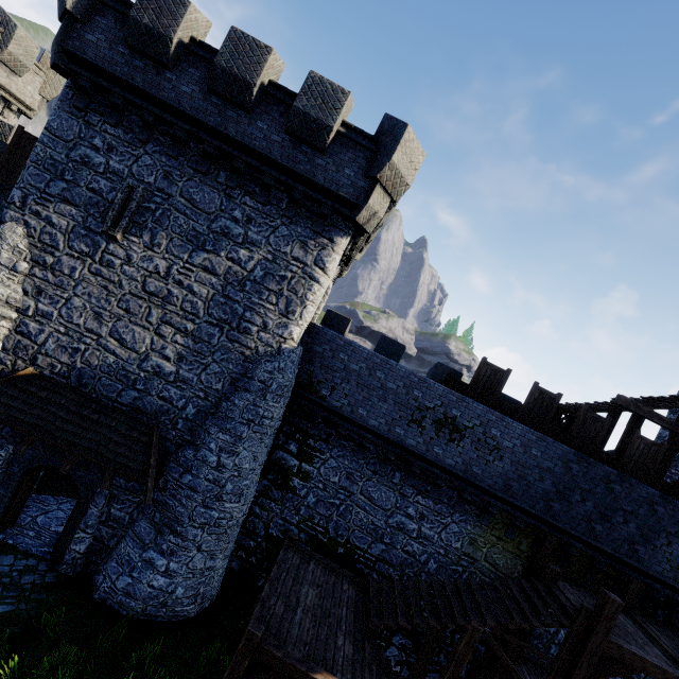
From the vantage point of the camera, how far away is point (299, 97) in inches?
389

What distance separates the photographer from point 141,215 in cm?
1064

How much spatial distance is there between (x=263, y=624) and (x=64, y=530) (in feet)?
25.0

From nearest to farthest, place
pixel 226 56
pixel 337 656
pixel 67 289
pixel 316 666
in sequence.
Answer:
pixel 316 666
pixel 337 656
pixel 226 56
pixel 67 289

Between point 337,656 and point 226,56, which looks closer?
point 337,656

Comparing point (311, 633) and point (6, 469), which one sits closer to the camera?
point (311, 633)

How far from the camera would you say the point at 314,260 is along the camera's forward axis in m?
11.1

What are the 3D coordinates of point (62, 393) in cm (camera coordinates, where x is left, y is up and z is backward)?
(848, -164, -1038)

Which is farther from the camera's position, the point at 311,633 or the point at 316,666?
the point at 311,633

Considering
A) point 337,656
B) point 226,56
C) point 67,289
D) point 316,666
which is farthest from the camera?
point 67,289

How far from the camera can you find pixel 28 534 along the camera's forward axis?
11.2 metres

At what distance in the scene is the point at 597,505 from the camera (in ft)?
38.1

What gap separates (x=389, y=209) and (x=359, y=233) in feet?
6.96

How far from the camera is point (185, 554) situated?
1022cm

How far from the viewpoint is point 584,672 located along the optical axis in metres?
8.59

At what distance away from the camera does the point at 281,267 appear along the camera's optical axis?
11.0m

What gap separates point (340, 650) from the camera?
8328 millimetres

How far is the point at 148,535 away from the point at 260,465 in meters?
3.86

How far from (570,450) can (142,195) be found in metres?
16.4

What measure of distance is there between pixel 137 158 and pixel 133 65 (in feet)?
8.30

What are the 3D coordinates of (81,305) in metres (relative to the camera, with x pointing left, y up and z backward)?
(8.06, 1.08, -10.59)

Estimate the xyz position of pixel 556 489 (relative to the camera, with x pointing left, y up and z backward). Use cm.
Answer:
(-750, -519, -1173)

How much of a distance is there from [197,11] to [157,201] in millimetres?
5540
